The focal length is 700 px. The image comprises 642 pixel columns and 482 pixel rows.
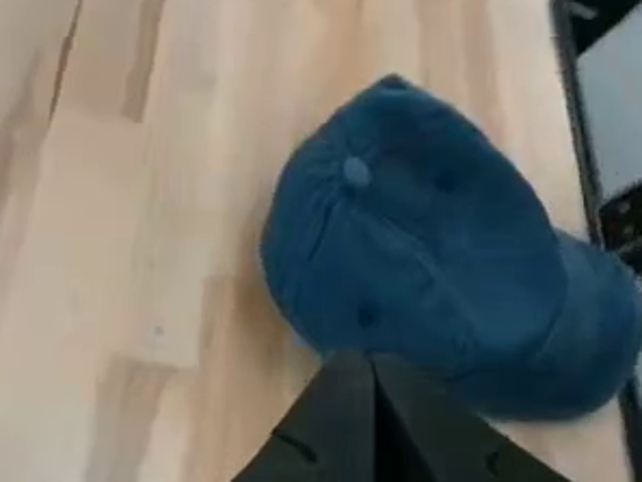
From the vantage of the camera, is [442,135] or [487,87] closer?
[442,135]

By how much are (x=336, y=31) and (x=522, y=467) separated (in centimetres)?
47.0

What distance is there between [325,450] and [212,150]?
35.1 centimetres

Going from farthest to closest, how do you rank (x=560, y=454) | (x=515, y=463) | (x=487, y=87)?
1. (x=487, y=87)
2. (x=560, y=454)
3. (x=515, y=463)

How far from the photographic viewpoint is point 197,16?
17.93 inches

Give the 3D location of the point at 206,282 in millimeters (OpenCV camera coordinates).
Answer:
(-60, 22, 366)

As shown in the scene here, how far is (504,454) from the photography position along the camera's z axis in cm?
7.1

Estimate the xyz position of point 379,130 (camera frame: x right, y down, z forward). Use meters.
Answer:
(0.031, -0.059, 0.381)

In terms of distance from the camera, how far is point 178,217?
37.6cm

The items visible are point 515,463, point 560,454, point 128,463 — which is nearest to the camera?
point 515,463

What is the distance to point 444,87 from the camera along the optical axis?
0.531m

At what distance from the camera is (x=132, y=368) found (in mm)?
328

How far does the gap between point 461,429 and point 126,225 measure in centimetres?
30.7

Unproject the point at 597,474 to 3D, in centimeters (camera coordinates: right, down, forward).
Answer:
(16.9, 14.3, 42.3)

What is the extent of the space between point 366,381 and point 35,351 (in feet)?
0.853

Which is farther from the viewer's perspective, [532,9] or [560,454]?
[532,9]

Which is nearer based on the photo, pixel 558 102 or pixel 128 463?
pixel 128 463

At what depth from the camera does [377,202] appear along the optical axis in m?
0.366

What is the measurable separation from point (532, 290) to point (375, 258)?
0.103 meters

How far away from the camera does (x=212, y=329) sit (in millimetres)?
356

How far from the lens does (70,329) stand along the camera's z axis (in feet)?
1.061

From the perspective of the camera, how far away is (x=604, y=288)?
1.391ft

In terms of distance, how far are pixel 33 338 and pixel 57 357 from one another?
14 mm
